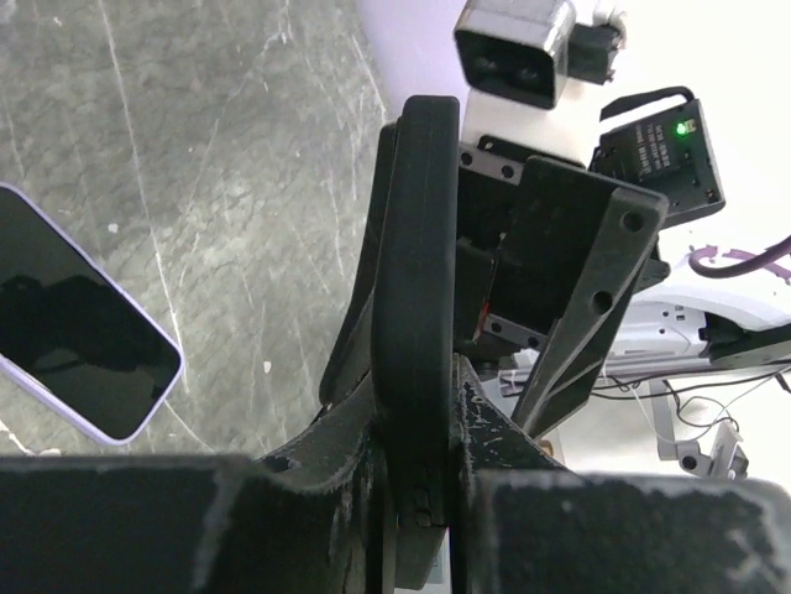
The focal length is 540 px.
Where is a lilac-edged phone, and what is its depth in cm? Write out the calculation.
Position in the image: (25, 300)
Edge pixels: (0, 370), (87, 253)
Size in the image = √((87 − 0)² + (370 − 253)²) = 146 px
Actual size ≈ 7.8 cm
Depth = focal length × actual size ÷ size in the image = 540 × 7.8 ÷ 146 = 28.8 cm
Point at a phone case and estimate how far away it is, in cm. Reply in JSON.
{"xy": [14, 371], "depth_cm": 27.0}
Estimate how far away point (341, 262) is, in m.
0.57
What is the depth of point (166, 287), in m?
0.37
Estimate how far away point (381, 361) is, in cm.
7.6
